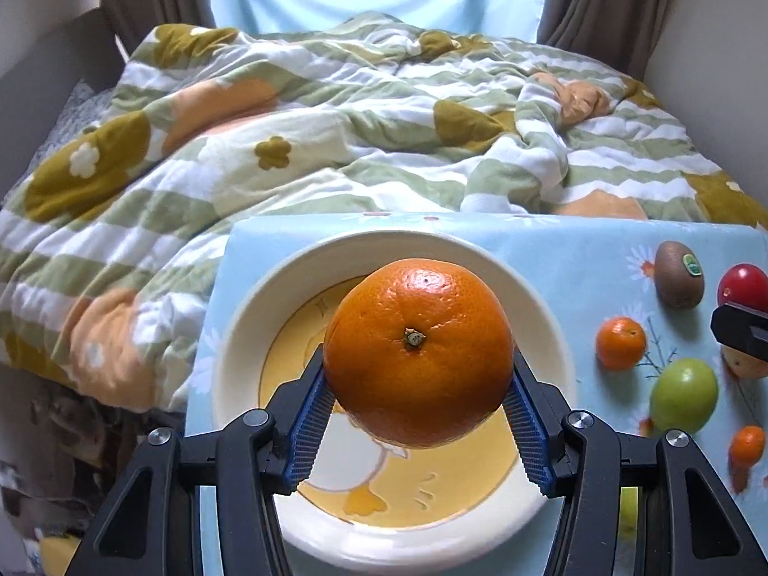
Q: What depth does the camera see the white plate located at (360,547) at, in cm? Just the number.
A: 12.5
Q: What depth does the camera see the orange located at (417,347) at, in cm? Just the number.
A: 8.3
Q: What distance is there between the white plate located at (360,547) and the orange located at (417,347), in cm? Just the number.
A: 12.9
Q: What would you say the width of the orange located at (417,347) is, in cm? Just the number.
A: 5.3
